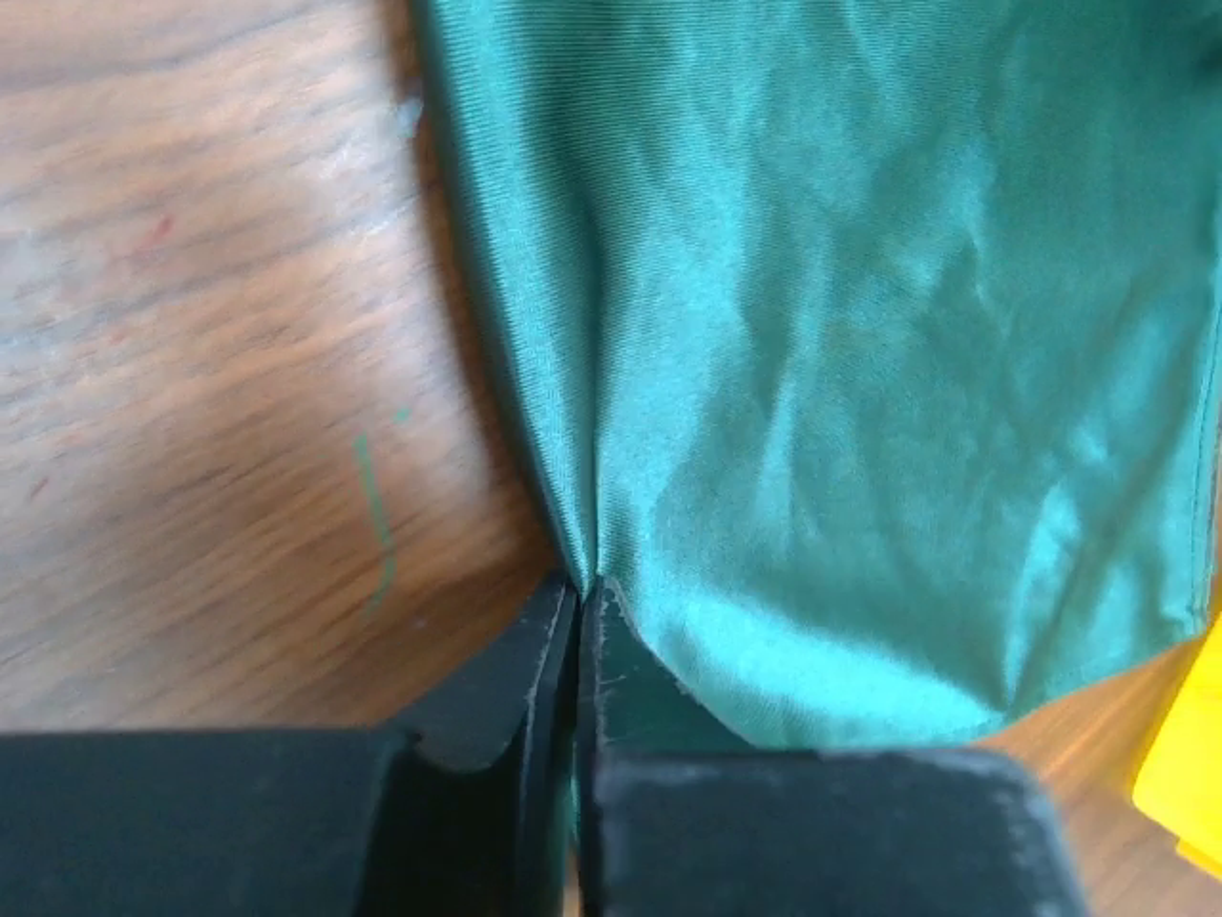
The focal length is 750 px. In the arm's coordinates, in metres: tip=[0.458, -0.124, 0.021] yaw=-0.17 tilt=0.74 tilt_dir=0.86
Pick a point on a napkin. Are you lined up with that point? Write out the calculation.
Napkin: pixel (860, 344)
Where the gripper would land if lowered straight down: (572, 578)
Offset right in the picture ≈ 0.073 m
Offset up in the picture ≈ 0.046 m
Picture right, in the arm's axes = (cos(yaw), sin(yaw)) = (cos(-0.17), sin(-0.17)) = (0.986, -0.169)
Picture up, in the arm's axes = (-sin(yaw), cos(yaw)) = (0.169, 0.986)
Move = offset right × picture right + offset up × picture up = 0.073 × (0.986, -0.169) + 0.046 × (0.169, 0.986) = (0.080, 0.033) m
Target = tip + move = (0.458, -0.124) + (0.080, 0.033) = (0.538, -0.091) m
Length of the move = √(0.080² + 0.033²) = 0.087 m
Lined up (within 0.02 m)? 0.087 ≥ 0.02, so no
